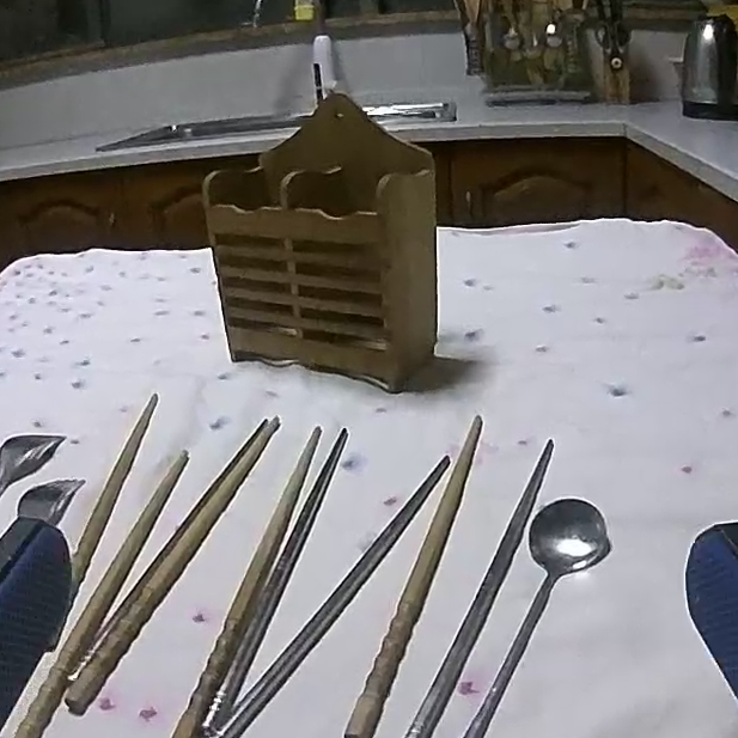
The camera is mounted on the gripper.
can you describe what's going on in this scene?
a mix of wooden and metal chopsticks is laid out on a white cloth with small colored spots, along with a metal spoon and a couple of other metal utensils. an empty-looking wooden holder with slats stands behind them. in the background there's a kitchen counter with wooden cabinets, a sink and a kettle.
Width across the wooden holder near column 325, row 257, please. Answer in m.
0.160
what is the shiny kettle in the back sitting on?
the kitchen counter
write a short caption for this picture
chopsticks and a spoon laid out in front of a slatted wooden holder in a kitchen.
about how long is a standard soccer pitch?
around 105 meters
